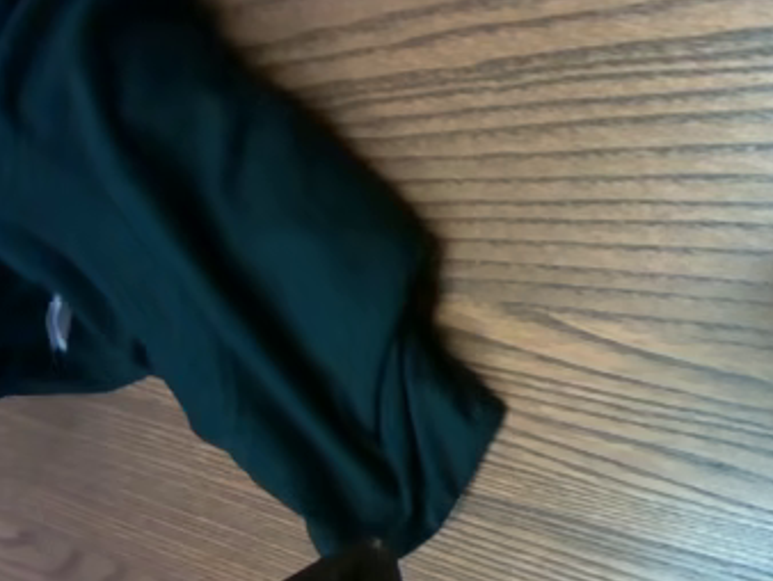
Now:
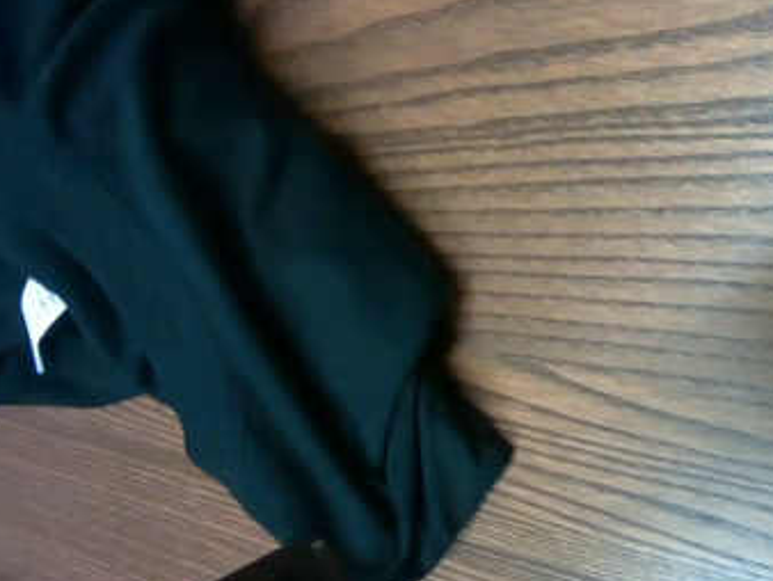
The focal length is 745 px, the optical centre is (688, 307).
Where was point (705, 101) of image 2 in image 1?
[709, 34]
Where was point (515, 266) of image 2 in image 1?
[517, 212]
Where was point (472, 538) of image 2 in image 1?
[480, 490]
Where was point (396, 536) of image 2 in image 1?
[398, 497]
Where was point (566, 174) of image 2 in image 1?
[566, 115]
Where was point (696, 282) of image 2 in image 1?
[702, 224]
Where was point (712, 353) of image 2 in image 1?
[720, 297]
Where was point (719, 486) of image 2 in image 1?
[729, 433]
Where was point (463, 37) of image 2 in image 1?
out of view
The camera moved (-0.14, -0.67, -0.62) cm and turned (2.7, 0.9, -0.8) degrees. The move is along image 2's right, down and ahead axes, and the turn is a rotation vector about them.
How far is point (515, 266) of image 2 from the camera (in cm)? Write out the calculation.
Match in image 1: (517, 212)
Lens distortion: small
With the camera's turn undone = (517, 212) rotated by (-2.7, -0.9, 0.8) degrees = (507, 245)
Parallax in y = 245 - 266 = -21 px
Pixels from centre = 245 - 307 = -62 px
Depth = (focal length * move down - pixels from centre * move ahead) / parallax = (745 * (-0.67) - (-62) * (-0.62)) / (-21) = (-499.15 - 38.44) / (-21) = -537.59 / (-21) = 25.6 cm
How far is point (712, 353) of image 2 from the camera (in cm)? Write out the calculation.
Match in image 1: (720, 297)
Lens distortion: small
With the camera's turn undone = (720, 297) rotated by (-2.7, -0.9, 0.8) degrees = (708, 332)
Parallax in y = 332 - 353 = -21 px
Pixels from centre = 332 - 307 = 25 px
Depth = (focal length * move down - pixels from centre * move ahead) / parallax = (745 * (-0.67) - 25 * (-0.62)) / (-21) = (-499.15 - (-15.5)) / (-21) = -483.65 / (-21) = 23.0 cm
